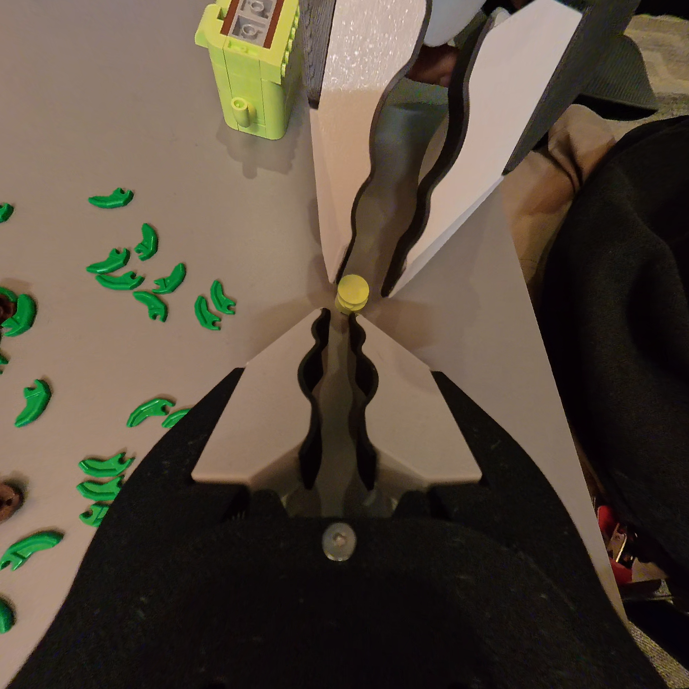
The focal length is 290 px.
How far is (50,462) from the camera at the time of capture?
11.9 cm

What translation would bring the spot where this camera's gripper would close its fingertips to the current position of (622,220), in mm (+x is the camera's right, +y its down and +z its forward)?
(155, -55, 9)

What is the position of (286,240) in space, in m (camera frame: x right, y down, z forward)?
(-0.032, -0.057, 0.159)

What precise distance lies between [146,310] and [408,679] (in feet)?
0.513

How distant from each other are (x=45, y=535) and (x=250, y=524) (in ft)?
0.400

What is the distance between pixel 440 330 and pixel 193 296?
5.21 inches

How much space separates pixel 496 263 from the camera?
181mm

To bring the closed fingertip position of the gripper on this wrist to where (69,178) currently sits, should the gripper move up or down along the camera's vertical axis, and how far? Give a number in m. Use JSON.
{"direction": "up", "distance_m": 0.069}

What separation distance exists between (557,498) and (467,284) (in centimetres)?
13.5

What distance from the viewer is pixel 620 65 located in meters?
0.291

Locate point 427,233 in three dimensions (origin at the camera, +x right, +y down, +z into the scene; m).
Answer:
(0.033, -0.044, 0.115)

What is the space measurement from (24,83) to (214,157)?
10.0 cm

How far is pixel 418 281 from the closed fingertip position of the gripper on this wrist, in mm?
51

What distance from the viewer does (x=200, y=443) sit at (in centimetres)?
7.1

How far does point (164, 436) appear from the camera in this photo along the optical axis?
0.073 metres

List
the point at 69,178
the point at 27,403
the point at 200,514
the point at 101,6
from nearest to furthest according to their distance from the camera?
the point at 200,514
the point at 27,403
the point at 69,178
the point at 101,6

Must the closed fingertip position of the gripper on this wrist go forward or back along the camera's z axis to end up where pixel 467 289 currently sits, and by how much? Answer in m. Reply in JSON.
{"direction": "forward", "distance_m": 0.021}

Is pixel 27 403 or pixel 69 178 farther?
pixel 69 178

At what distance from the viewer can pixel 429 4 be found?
0.080 metres

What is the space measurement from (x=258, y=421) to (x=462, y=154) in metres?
0.110

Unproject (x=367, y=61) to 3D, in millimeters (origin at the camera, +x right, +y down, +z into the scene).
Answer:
(7, -84, 86)

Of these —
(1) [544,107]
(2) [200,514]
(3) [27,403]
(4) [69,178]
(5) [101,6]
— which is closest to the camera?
(2) [200,514]

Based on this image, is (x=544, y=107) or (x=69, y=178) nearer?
(x=544, y=107)

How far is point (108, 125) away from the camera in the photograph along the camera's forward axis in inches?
6.10

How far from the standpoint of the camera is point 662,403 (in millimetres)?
137

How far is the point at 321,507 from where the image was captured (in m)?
0.134

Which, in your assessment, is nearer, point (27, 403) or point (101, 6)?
point (27, 403)
